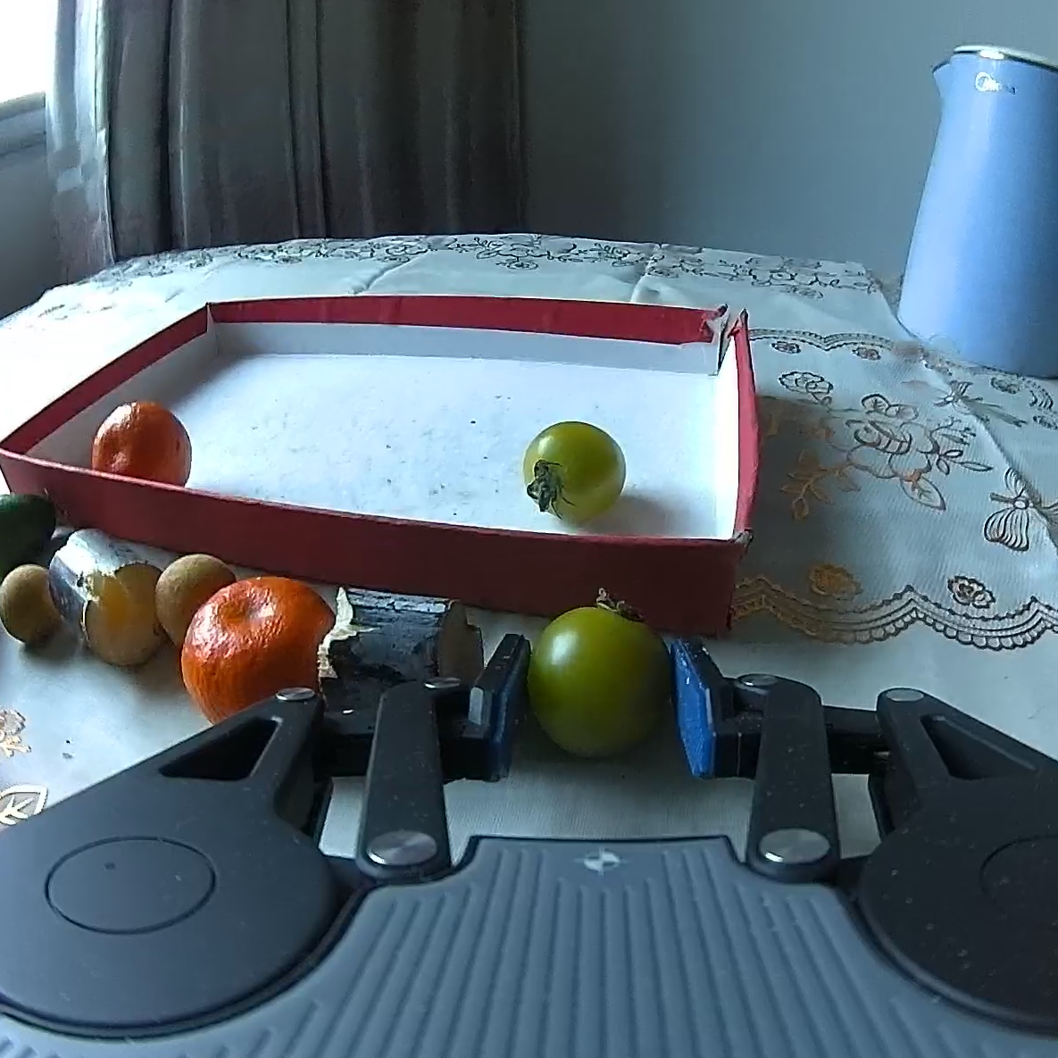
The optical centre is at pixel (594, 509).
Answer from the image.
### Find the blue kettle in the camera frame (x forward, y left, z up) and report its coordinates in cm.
(37.3, -27.6, 16.2)

